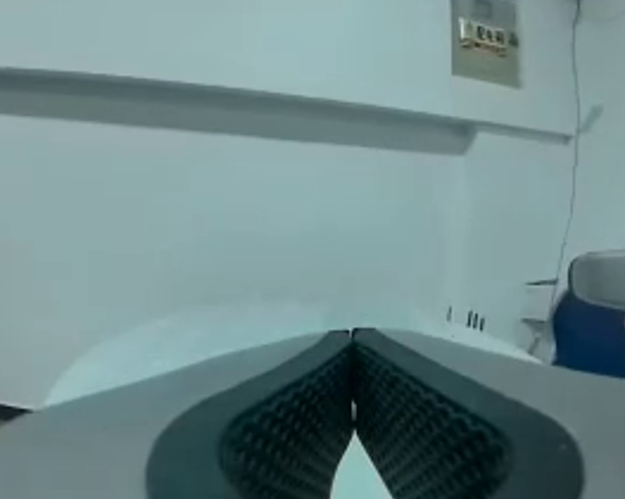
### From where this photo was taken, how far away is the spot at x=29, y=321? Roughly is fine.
Roughly 1.3 m

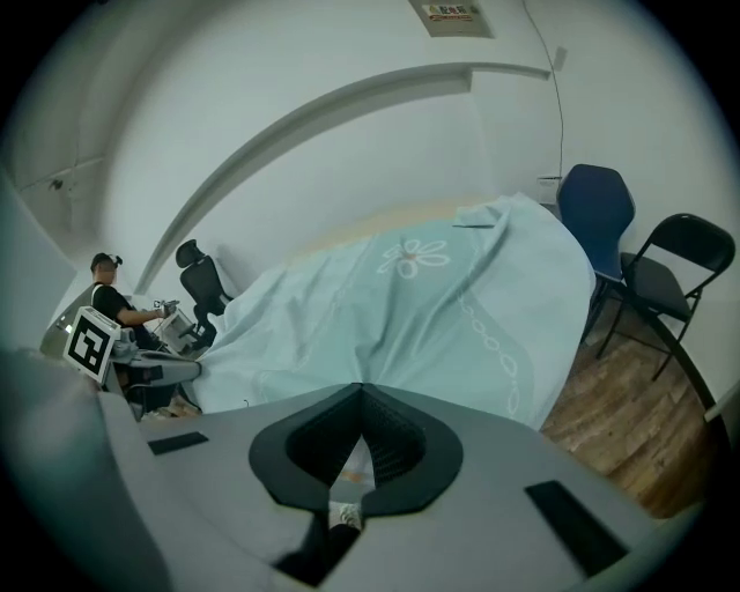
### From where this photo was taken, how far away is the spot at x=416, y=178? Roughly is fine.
Roughly 1.0 m

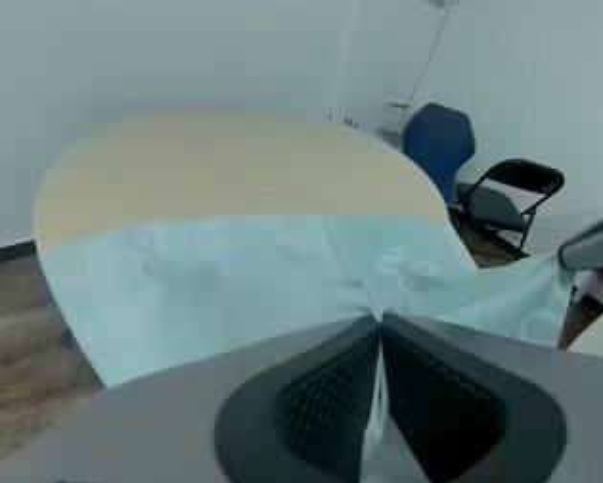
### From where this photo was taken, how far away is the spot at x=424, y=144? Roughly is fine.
Roughly 1.5 m

